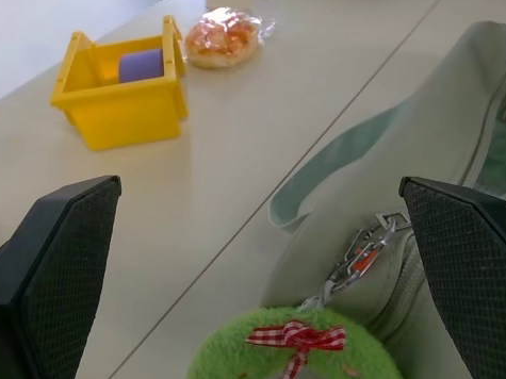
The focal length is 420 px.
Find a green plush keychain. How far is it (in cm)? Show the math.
Location: (277, 361)
Edges: (193, 361), (393, 361)
Size in pixels = 393 - 193 = 200 px
Real size ≈ 8.1 cm
Depth = focal length * real size / size in pixels = 420 * 8.1 / 200 = 17.0 cm
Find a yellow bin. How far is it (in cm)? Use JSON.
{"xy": [113, 114], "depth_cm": 41.3}
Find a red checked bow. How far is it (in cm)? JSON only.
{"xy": [298, 335], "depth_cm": 16.1}
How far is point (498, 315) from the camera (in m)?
0.068
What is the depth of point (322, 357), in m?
0.161
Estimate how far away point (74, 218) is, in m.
0.074
